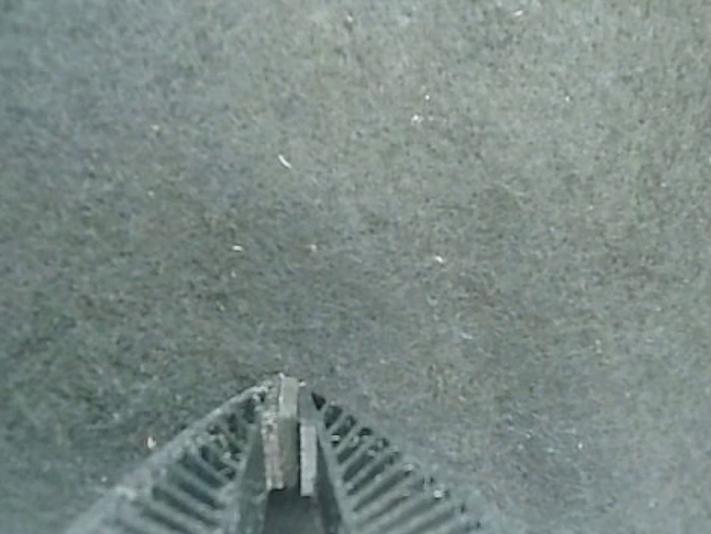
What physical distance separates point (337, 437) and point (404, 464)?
0.52 inches

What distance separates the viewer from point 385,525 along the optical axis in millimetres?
94

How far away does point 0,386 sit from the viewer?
0.399 ft

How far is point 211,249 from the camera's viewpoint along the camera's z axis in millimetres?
125

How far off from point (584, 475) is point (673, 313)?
0.035 m

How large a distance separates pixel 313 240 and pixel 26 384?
58mm

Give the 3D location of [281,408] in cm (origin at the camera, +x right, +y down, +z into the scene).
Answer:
(-1.4, 2.6, 12.4)

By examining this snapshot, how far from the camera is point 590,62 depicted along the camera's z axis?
0.427 ft

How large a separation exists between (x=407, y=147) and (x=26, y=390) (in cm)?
8.1

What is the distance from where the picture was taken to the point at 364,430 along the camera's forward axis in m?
0.114

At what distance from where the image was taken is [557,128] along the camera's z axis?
0.130 m

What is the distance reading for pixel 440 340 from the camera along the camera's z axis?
0.127 metres

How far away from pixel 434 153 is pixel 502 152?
13 millimetres

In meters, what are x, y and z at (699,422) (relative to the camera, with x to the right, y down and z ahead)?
(0.065, 0.030, 0.134)

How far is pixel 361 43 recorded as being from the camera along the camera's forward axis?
0.405 feet

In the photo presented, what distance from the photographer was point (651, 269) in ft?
0.435

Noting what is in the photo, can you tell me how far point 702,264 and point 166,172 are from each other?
10.2cm

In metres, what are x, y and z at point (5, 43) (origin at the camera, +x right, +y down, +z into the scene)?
(-0.060, -0.038, 0.116)
